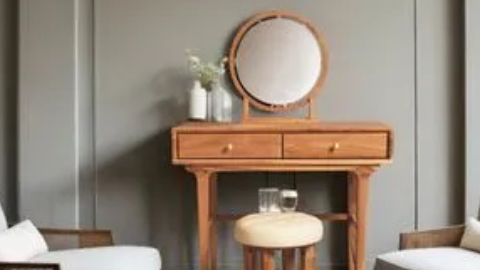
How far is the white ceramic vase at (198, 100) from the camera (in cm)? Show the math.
Edges: (198, 80), (197, 120)
Actual span: about 22.9 cm
Apparent span = sqrt((198 - 197)^2 + (120 - 80)^2) = 40 px
Focal length: about 860 px
Distance from the camera = focal length * actual span / apparent span = 860 * 22.9 / 40 = 492.4 cm
